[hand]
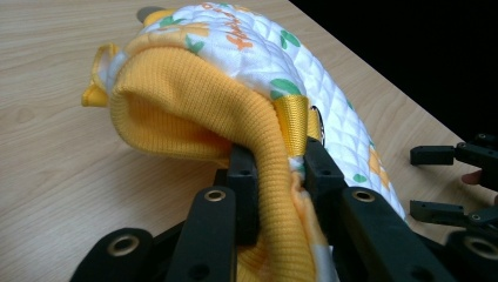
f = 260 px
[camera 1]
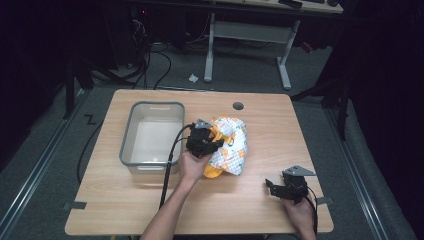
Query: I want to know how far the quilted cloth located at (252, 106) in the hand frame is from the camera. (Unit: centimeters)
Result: ~8.5 cm.
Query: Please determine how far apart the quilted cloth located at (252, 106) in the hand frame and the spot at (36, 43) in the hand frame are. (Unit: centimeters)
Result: ~27.1 cm.
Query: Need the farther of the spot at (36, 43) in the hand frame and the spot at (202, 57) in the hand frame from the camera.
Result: The spot at (36, 43) in the hand frame.
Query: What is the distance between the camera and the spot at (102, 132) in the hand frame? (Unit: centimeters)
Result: ~20.9 cm.
